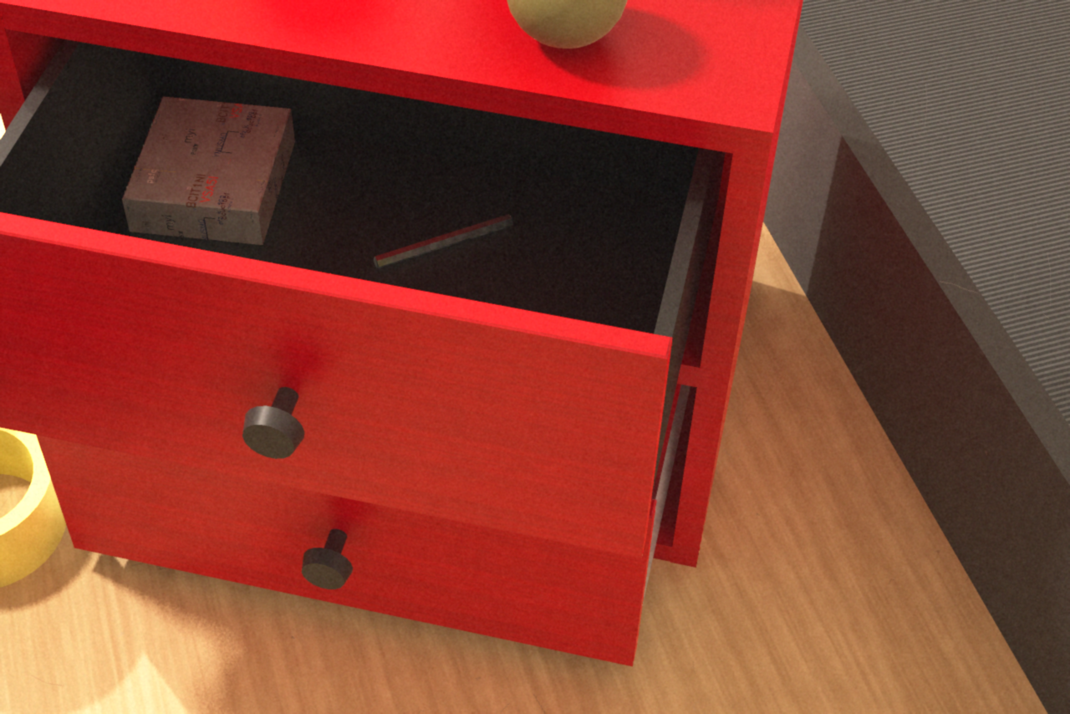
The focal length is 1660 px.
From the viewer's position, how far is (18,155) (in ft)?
2.601

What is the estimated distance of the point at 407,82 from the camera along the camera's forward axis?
0.761m

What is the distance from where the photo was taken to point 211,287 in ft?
2.313

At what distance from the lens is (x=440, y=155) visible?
0.960 m

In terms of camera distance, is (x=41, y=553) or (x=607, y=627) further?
(x=41, y=553)

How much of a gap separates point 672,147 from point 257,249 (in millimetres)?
235

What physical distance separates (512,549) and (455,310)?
0.738 feet

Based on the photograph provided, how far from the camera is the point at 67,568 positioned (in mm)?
992

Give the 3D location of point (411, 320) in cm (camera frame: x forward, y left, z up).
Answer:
(69.2, 5.1, 1.5)

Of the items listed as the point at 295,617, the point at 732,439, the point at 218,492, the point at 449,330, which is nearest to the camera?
the point at 449,330

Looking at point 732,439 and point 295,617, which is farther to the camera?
point 732,439

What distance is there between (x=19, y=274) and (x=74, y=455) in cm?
19.7

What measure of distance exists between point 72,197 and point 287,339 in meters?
0.208

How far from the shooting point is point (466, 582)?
91.0 cm

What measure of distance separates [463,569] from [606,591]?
0.079 meters

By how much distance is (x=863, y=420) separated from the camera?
107.9 centimetres

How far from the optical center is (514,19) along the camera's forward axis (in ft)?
2.565

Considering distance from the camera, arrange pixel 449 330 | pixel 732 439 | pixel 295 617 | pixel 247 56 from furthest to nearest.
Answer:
pixel 732 439 > pixel 295 617 > pixel 247 56 > pixel 449 330

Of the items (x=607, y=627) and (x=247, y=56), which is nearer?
(x=247, y=56)

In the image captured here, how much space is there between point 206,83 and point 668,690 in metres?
0.439

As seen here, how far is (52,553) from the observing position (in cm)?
99.8

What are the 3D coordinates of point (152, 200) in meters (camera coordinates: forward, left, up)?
(0.893, 0.206, 0.084)

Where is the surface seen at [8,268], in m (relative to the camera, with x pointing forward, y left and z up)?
(0.727, 0.231, 0.039)
